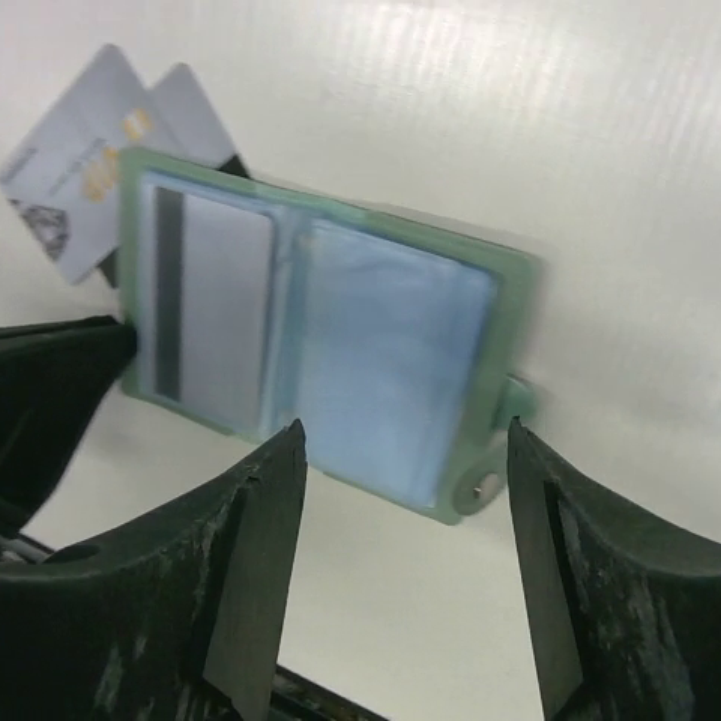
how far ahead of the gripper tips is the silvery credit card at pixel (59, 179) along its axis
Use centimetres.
12.5 centimetres.

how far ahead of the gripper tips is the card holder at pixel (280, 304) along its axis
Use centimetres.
7.8 centimetres.

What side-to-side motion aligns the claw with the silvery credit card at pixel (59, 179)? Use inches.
Left 5.5 inches.

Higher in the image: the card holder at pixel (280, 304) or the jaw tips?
The card holder at pixel (280, 304).

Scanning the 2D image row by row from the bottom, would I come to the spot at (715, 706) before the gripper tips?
Yes.

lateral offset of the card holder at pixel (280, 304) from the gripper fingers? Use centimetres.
Left 4.9 centimetres.

